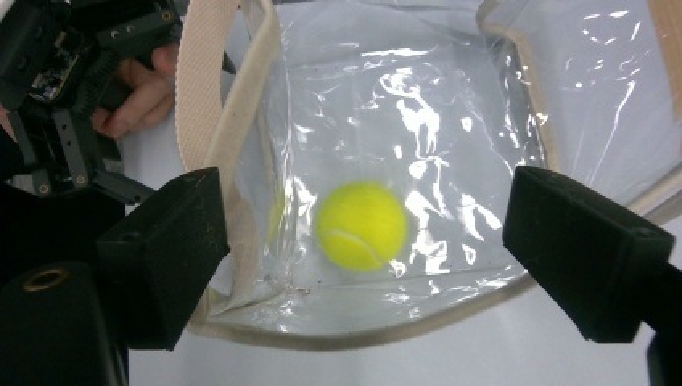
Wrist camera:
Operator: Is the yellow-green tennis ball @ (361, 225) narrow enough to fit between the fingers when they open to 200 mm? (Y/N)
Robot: Y
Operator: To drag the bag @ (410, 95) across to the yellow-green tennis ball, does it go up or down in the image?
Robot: down
